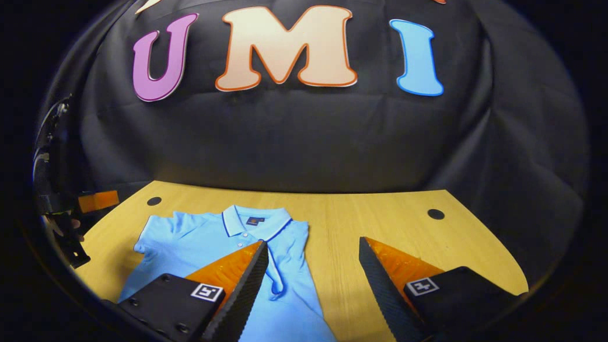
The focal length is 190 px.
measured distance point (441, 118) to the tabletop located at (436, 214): 32.7 centimeters
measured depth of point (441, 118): 44.0 centimeters
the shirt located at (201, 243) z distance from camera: 32.4 centimeters
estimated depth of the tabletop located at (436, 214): 39.9 centimeters
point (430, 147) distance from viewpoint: 48.2 centimeters
